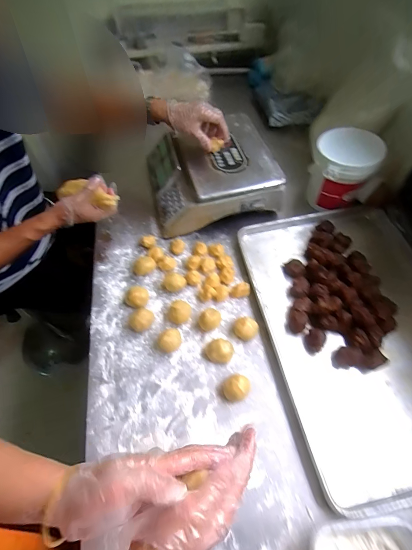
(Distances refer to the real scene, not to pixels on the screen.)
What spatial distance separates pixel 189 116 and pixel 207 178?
0.147 meters

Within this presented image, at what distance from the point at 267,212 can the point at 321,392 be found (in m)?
0.450

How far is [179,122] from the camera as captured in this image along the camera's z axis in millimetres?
711

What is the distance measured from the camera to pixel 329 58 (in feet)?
2.688

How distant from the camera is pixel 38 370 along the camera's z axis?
4.611 feet

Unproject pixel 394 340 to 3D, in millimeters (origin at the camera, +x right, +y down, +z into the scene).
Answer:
(395, 137, 609)

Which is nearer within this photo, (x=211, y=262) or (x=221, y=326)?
(x=221, y=326)

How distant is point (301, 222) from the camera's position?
0.773m

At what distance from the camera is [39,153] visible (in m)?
1.340

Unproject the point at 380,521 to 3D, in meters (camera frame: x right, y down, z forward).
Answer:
(0.254, 0.359, 0.422)

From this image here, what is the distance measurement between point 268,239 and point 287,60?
0.701 m

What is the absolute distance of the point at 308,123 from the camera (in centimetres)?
98.9

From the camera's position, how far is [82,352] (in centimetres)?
137.1

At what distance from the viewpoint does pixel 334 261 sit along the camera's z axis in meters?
0.679

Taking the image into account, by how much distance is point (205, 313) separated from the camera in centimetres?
60.9

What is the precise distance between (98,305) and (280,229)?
0.496 m

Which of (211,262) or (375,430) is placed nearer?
(375,430)

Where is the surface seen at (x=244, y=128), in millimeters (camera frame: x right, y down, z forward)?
(107, -408, 807)

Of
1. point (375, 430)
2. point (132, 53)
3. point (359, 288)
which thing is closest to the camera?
point (375, 430)

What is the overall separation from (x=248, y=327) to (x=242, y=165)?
40.4 cm

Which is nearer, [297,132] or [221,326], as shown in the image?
[221,326]

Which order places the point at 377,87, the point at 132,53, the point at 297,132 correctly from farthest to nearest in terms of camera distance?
1. the point at 132,53
2. the point at 297,132
3. the point at 377,87

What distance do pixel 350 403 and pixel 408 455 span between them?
0.114 metres
